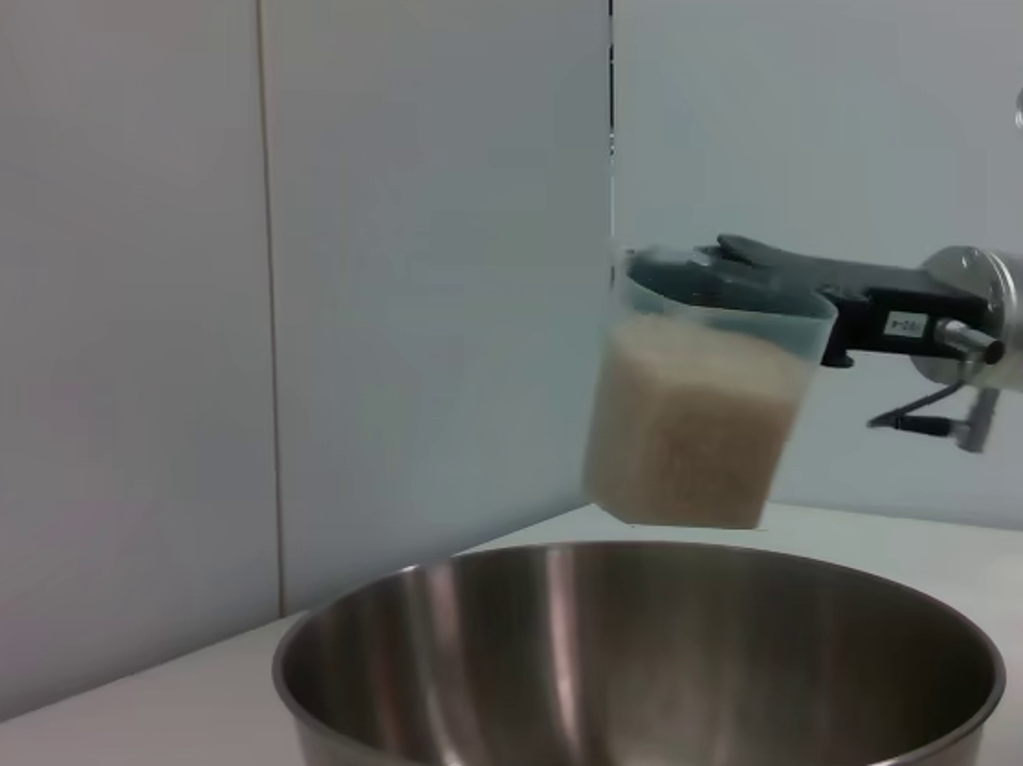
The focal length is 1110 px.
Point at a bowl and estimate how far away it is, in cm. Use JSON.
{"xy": [569, 666], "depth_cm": 43.7}
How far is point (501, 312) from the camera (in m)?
0.841
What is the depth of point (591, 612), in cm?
44.5
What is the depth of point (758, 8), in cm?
88.9
